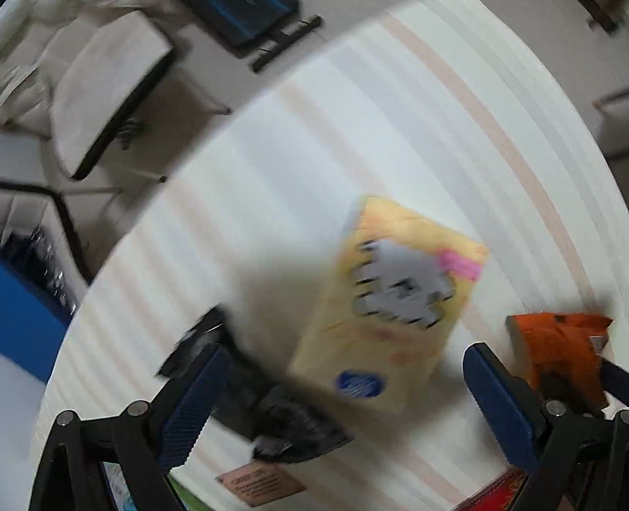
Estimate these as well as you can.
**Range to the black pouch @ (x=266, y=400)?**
181 mm or so.

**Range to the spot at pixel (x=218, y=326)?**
186 mm or so.

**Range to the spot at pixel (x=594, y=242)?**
147 mm or so.

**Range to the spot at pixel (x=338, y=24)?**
767 mm or so.

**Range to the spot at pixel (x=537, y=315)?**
151 mm or so.

